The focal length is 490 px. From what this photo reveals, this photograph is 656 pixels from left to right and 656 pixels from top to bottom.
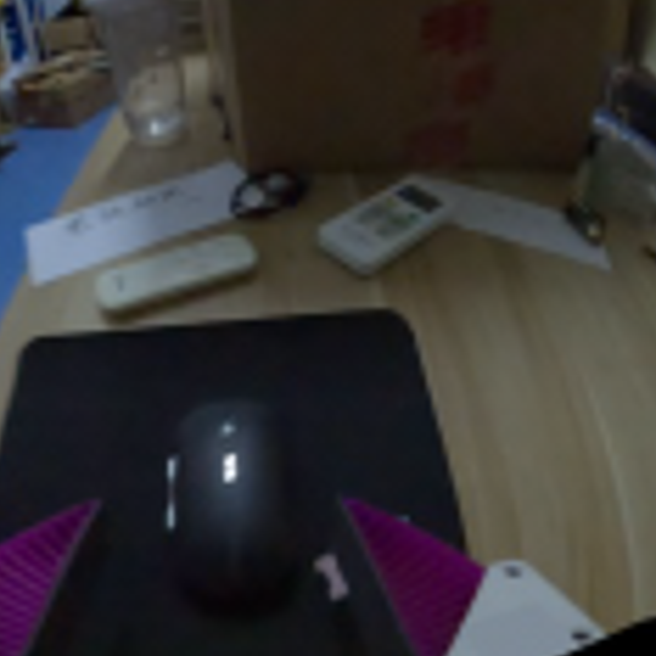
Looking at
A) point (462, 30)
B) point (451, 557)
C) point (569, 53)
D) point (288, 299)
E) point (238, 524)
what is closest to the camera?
point (451, 557)

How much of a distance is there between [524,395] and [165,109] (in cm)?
43.7

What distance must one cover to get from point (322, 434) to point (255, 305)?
112 mm

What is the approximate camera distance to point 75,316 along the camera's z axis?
0.32 meters

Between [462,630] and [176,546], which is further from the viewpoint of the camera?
[176,546]

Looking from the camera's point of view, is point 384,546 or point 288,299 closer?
point 384,546

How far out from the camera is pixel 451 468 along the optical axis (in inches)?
10.31

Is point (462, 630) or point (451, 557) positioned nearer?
point (462, 630)

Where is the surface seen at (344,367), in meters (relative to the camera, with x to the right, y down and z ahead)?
(0.011, 0.023, 0.297)

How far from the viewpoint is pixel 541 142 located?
0.48 m

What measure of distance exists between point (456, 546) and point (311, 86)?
14.18 inches

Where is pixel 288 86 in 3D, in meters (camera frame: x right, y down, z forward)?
(-0.024, -0.204, 0.382)

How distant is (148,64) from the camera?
1.374 feet

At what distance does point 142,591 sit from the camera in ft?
0.64

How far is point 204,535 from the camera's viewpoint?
189 millimetres

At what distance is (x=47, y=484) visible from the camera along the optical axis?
0.23 m

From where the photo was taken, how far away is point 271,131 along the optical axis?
1.352 feet

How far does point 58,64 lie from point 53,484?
2747 millimetres

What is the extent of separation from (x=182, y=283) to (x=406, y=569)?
265mm

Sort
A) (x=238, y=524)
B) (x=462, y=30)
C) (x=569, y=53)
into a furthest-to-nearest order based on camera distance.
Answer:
1. (x=569, y=53)
2. (x=462, y=30)
3. (x=238, y=524)

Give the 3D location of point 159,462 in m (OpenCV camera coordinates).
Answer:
(-0.087, 0.073, 0.244)

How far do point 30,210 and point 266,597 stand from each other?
6.145 ft

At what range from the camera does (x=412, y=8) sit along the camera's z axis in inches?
13.57
